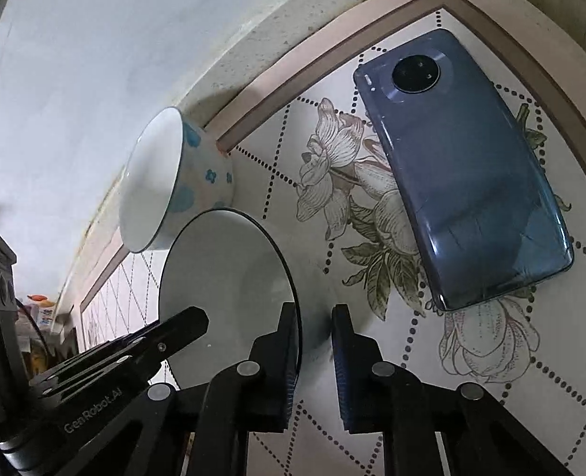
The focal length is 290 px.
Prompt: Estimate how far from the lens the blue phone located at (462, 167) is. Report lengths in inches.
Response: Roughly 4.9 inches from the viewpoint.

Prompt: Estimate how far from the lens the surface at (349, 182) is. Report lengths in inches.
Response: Roughly 6.7 inches from the viewpoint.

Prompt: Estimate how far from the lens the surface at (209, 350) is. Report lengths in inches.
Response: Roughly 6.7 inches from the viewpoint.

